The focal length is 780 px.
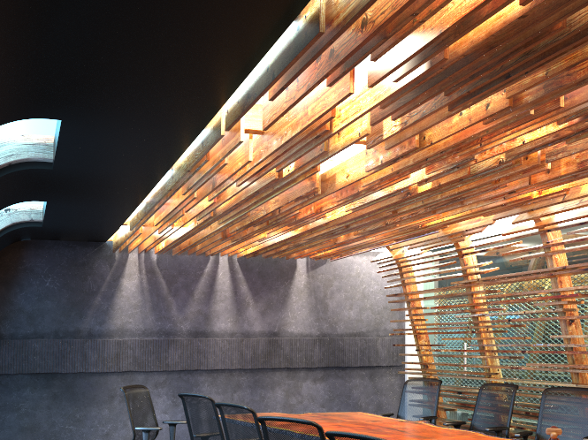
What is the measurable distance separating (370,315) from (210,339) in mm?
2606

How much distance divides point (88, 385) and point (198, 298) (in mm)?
1877

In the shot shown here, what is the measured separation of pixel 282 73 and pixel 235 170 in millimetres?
2177

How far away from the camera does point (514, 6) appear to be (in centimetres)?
317

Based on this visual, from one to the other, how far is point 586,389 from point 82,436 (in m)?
6.71

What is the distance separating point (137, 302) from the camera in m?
11.3

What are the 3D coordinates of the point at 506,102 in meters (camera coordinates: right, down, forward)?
(1.20, -0.67, 4.30)

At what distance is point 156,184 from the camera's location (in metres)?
7.05

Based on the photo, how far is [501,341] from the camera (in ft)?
34.4

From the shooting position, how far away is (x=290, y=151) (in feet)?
17.7

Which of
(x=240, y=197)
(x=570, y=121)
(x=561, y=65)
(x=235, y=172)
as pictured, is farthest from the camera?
(x=240, y=197)

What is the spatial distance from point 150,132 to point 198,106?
69cm

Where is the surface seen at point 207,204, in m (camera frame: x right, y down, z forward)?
(-0.83, -0.16, 7.50)

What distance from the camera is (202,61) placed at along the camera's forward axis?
4.05m

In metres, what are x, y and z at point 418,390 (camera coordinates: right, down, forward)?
(1.49, 2.02, 9.45)

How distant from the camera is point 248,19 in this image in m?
3.55

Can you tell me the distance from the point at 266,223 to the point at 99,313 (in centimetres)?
376

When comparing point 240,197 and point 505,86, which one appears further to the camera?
point 240,197

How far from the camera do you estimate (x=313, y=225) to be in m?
8.74

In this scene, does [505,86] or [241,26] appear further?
[505,86]

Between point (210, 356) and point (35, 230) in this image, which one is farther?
point (210, 356)

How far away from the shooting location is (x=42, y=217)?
9.48m

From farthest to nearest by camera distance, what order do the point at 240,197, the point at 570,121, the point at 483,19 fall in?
the point at 240,197
the point at 570,121
the point at 483,19
